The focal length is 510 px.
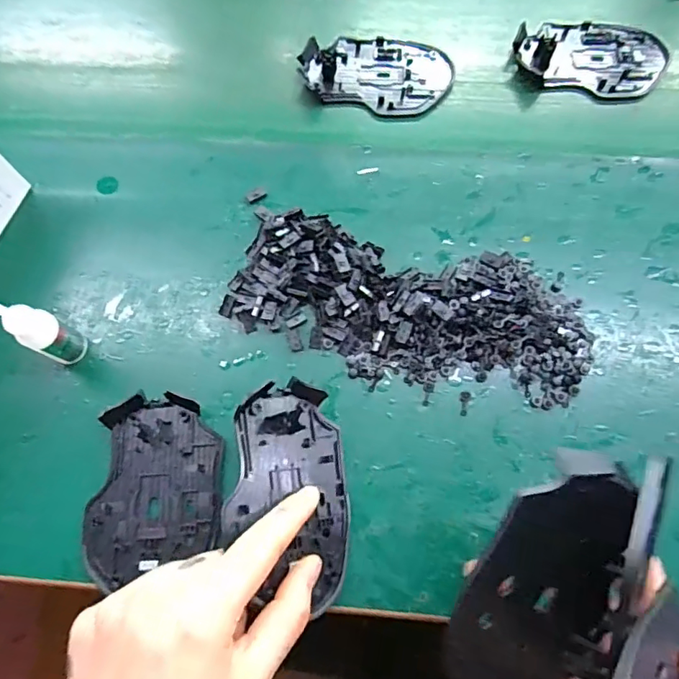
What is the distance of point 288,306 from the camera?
1.078 feet

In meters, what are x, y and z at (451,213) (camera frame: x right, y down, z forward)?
(0.076, -0.087, 0.352)

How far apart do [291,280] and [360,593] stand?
188 mm

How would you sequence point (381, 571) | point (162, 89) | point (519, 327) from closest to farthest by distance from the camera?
point (381, 571) → point (519, 327) → point (162, 89)

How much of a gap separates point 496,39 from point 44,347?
404mm

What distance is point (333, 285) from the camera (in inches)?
12.91

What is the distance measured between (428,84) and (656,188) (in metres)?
0.18

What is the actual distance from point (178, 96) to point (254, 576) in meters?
0.35

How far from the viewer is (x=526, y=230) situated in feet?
1.14

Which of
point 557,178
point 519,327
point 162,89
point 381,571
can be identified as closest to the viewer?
point 381,571

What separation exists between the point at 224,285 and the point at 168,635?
0.20 m

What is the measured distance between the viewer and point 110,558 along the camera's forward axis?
286 mm

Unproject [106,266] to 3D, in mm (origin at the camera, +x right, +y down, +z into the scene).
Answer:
(-158, -50, 344)

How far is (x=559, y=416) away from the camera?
0.31m

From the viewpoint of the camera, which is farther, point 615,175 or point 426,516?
point 615,175

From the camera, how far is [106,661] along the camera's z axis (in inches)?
8.24

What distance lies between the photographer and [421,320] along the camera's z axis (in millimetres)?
320

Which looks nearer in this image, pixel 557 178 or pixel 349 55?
pixel 557 178

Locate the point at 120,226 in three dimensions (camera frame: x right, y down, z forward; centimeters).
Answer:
(-15.4, -7.9, 35.6)

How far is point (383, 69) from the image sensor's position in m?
0.40

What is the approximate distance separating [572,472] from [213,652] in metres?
0.16

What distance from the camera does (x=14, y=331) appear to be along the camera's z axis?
0.901ft
